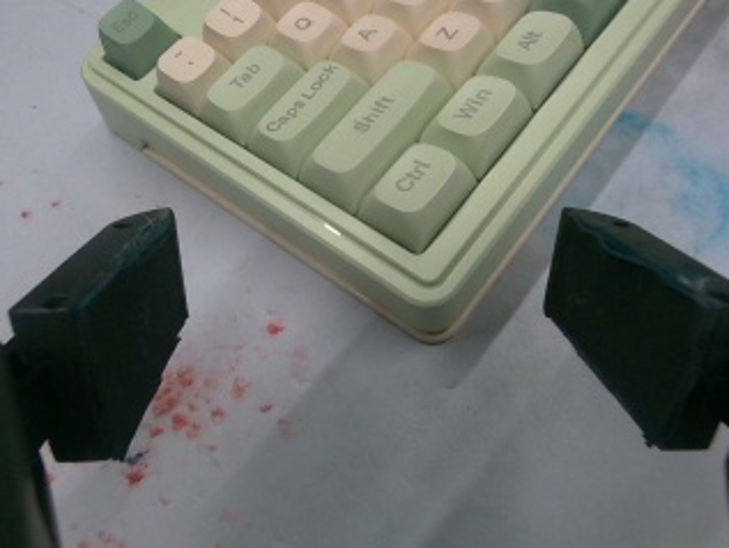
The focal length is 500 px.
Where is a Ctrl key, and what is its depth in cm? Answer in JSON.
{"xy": [412, 201], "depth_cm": 10.6}
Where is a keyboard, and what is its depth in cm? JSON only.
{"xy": [385, 123], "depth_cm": 11.7}
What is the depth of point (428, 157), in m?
0.111
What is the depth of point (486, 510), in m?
0.103
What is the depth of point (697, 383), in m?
0.070
